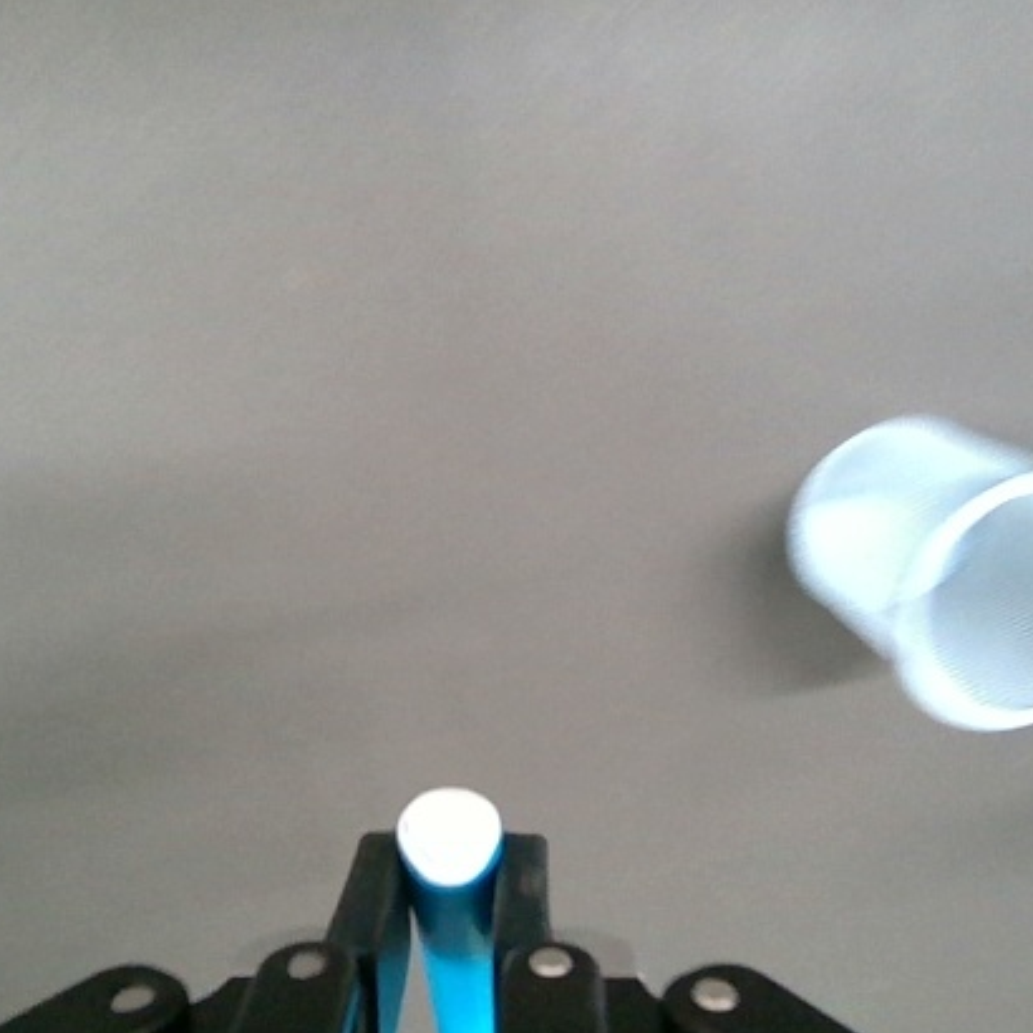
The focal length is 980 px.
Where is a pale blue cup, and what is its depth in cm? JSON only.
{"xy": [988, 600], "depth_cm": 38.4}
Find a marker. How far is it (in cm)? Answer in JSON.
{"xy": [452, 867], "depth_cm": 13.8}
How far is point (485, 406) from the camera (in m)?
0.362
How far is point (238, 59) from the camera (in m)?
0.313
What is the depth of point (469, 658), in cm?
39.6
